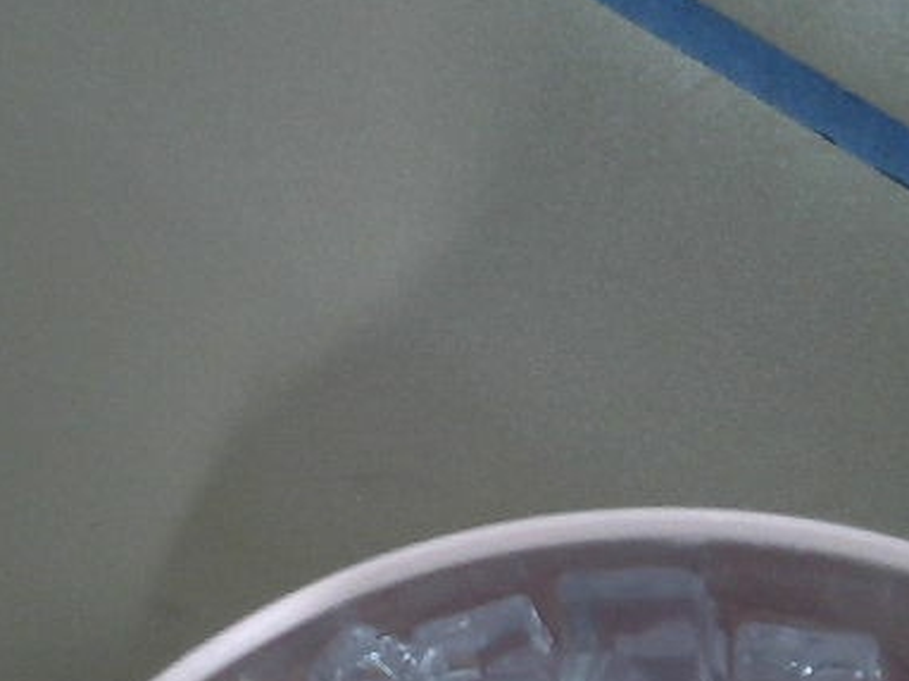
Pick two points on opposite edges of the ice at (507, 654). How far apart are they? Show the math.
Real size ~ 1.8 cm
Opposite edges: (445, 680), (551, 637)
Size in pixels = sqrt((551 - 445)**2 + (680 - 637)**2) = 114 px
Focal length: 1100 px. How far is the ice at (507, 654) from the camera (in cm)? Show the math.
Distance from the camera = focal length * real size / size in pixels = 1100 * 1.8 / 114 = 17.4 cm
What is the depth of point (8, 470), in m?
0.23
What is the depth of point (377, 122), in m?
0.22
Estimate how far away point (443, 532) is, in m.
0.23
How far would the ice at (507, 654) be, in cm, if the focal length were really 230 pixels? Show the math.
Distance from the camera = focal length * real size / size in pixels = 230 * 1.8 / 114 = 3.6 cm
